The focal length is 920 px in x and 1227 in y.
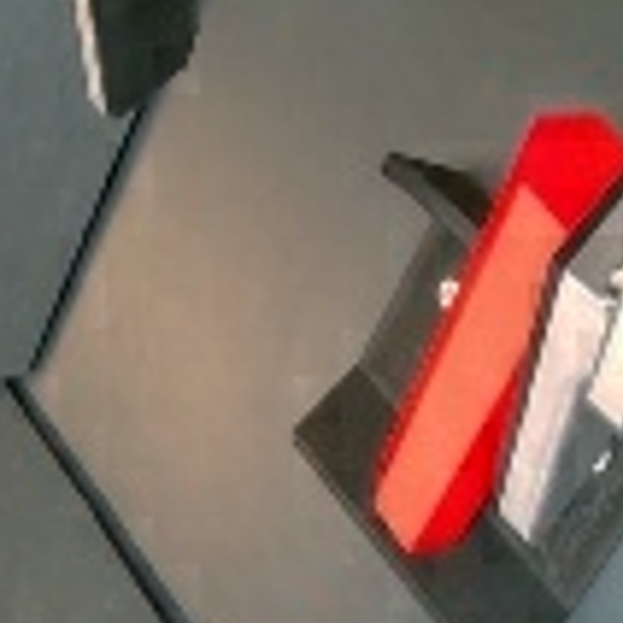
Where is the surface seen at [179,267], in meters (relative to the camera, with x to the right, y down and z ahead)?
(-0.066, -0.016, 0.461)

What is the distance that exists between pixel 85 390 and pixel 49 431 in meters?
0.037

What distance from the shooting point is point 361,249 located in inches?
16.23

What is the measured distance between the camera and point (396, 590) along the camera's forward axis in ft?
1.331

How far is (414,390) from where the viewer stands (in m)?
0.344

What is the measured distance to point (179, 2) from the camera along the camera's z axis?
0.535 feet

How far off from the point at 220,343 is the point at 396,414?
9.9 centimetres

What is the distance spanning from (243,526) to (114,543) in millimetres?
88

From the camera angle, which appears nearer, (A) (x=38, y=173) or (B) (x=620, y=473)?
(B) (x=620, y=473)

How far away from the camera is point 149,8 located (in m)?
0.160

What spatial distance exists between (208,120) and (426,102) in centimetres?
11.2

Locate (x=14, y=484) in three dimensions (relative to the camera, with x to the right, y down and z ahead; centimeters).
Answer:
(-16.2, 7.1, 49.2)

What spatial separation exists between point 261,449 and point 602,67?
0.645 feet

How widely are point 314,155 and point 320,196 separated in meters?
0.014

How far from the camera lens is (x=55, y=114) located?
46.0 centimetres

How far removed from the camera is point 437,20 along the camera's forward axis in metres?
0.394

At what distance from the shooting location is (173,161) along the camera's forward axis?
462 mm

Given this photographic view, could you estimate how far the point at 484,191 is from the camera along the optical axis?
384 millimetres

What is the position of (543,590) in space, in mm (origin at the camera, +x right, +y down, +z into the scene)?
(93, 85, 366)
